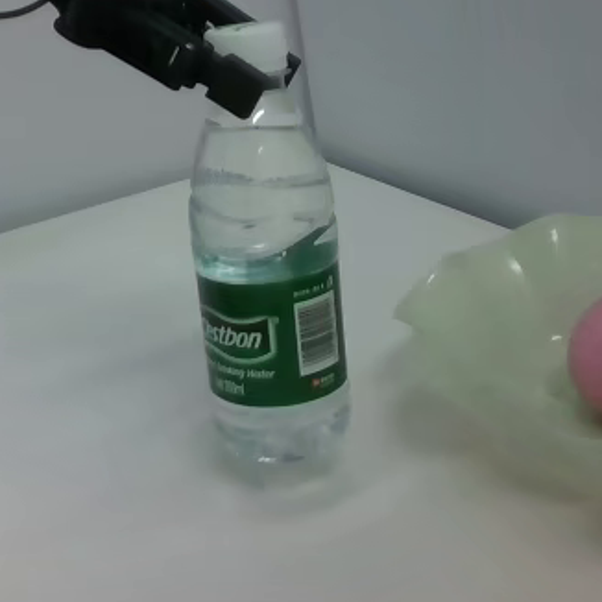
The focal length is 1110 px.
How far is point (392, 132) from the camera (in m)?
0.863
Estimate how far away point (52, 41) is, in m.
0.881
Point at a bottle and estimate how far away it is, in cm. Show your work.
Pixel: (264, 207)
Opposite edges: (253, 112), (285, 463)
Apparent size = sqrt((285 - 253)^2 + (463 - 112)^2) = 352 px
True size ≈ 15.0 cm
Distance from the camera = focal length * true size / apparent size = 1110 * 15.0 / 352 = 47.3 cm
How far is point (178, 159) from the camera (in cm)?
95.5
